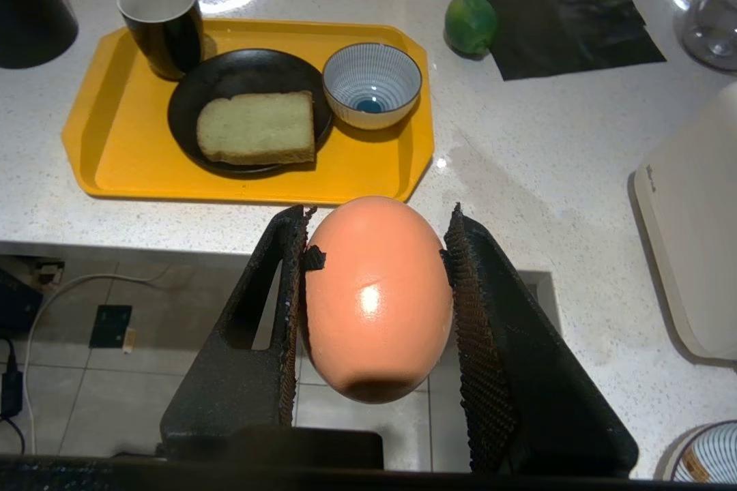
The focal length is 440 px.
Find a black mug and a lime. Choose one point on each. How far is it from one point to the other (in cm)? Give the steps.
Black mug: at (170, 21), depth ~ 49.6 cm
Lime: at (477, 24), depth ~ 57.6 cm
Difference across the image ~ 37.3 cm
Depth difference = 57.6 - 49.6 = 8.0 cm
Straight-line distance = sqrt(difference across the image**2 + depth difference**2) = sqrt(37.3**2 + 8.0**2) = 38.1 cm
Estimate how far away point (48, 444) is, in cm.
113.7
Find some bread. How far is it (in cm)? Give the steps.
Pixel: (255, 128)
Opposite edges: (197, 132), (312, 126)
Apparent size = sqrt((312 - 197)**2 + (132 - 126)**2) = 115 px
Real size ~ 13.3 cm
Distance = focal length * real size / apparent size = 440 * 13.3 / 115 = 50.9 cm
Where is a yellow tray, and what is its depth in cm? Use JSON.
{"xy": [131, 164], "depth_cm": 52.2}
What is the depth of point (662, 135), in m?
0.564
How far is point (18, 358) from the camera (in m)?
1.237
